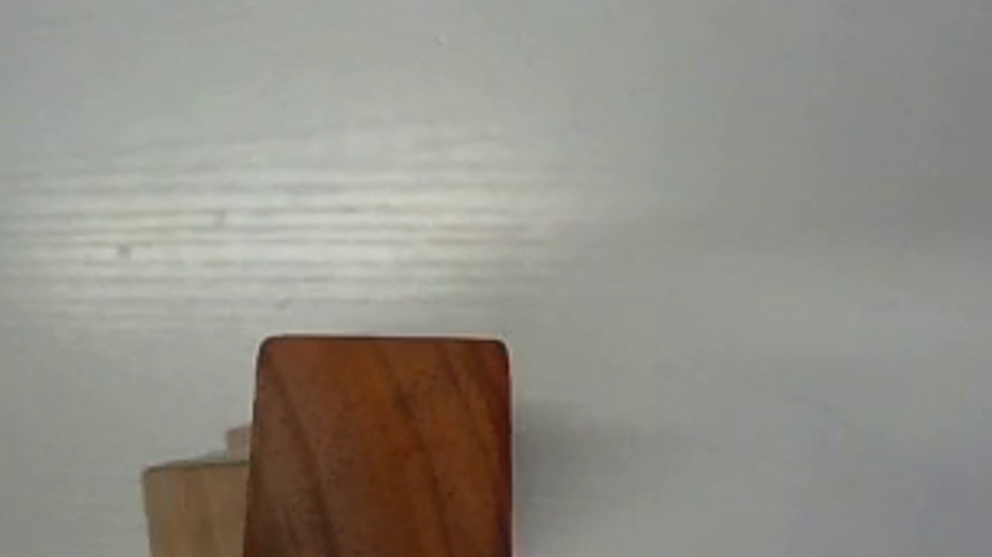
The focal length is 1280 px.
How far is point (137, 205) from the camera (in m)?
0.363
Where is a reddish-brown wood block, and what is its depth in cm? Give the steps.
Position in the image: (377, 516)
Opposite edges: (247, 511), (507, 518)
Apparent size = √((507 - 247)² + (518 - 511)²) = 260 px
Real size ≈ 2.9 cm
Depth = focal length · real size / apparent size = 1280 · 2.9 / 260 = 14.3 cm
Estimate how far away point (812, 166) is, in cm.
31.9
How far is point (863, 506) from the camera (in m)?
0.326
